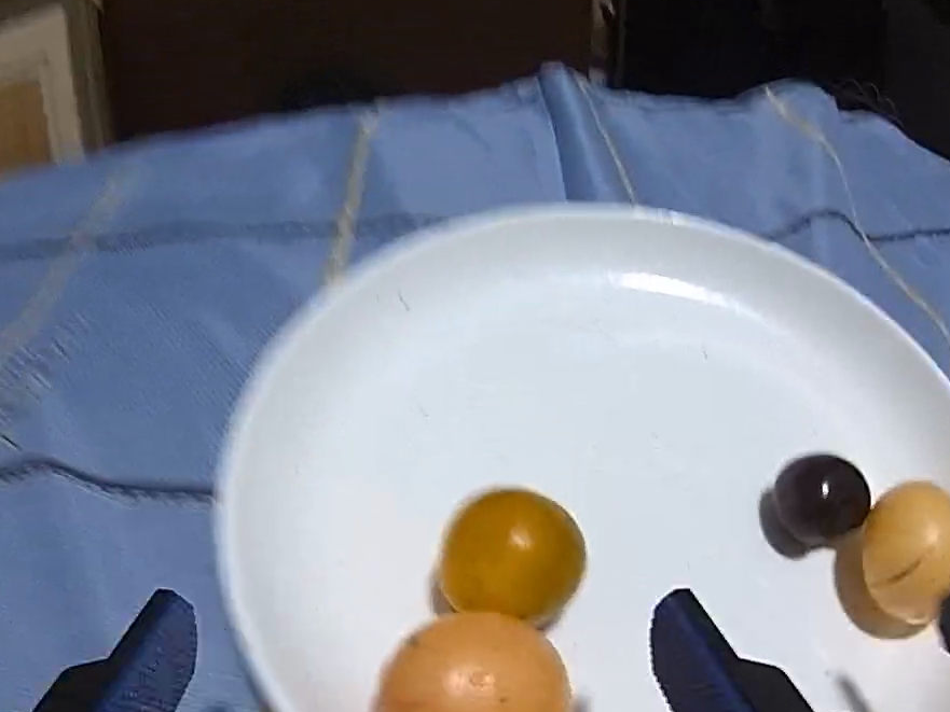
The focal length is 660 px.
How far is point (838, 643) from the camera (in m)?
0.16
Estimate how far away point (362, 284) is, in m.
0.23
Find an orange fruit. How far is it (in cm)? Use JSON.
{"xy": [472, 700], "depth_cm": 13.4}
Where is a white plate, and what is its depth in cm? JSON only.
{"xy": [647, 319], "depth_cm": 25.2}
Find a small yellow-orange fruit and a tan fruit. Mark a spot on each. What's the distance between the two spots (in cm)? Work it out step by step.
Small yellow-orange fruit: at (511, 556), depth ~ 15.6 cm
Tan fruit: at (910, 553), depth ~ 14.6 cm
Gap across the image ~ 11.5 cm
Depth gap = 15.6 - 14.6 = 1.0 cm
Total distance = sqrt(gap across the image**2 + depth gap**2) = sqrt(11.5**2 + 1.0**2) = 11.5 cm
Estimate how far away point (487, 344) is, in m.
0.25
